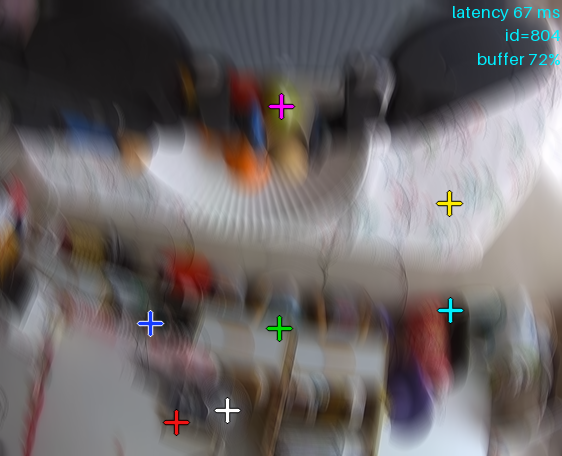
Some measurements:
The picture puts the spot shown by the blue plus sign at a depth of 99.4 centimetres.
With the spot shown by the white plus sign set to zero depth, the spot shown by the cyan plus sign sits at 17.6 centimetres.
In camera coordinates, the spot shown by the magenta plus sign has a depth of 17.1 centimetres.
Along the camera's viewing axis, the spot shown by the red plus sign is 94.4 centimetres out.
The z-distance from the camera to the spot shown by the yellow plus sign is 24.8 centimetres.
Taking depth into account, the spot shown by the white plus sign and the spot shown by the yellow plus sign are 108.7 centimetres apart.
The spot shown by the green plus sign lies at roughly 102.3 centimetres from the camera.
